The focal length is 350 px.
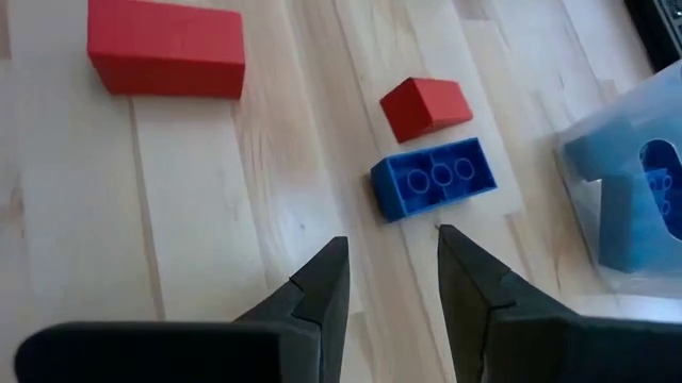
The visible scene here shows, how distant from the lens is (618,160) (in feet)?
0.695

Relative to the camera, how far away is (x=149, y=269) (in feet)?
0.479

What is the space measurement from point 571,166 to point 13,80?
32.0 centimetres

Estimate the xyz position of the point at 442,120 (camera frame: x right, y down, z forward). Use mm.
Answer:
(57, -42, 201)

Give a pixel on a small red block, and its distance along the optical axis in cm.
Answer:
(425, 106), 19.1 cm

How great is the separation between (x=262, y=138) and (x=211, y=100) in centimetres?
3.2

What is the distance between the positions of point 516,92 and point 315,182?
0.175m

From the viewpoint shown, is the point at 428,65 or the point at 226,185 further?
the point at 428,65

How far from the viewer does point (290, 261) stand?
16.7 centimetres

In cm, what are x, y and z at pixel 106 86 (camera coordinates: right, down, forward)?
(-10.7, -4.7, 15.3)

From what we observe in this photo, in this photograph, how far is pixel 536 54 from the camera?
0.277 metres

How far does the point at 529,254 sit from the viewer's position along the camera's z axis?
21.9cm

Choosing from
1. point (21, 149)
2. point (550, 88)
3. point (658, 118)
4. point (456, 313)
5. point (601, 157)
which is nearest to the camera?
point (456, 313)

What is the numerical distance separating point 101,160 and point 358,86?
0.453 feet

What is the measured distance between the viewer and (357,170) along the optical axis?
193 mm

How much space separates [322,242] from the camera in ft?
0.574

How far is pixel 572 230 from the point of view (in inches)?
9.37

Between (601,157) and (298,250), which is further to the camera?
(601,157)

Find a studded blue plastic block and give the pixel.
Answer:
(434,178)
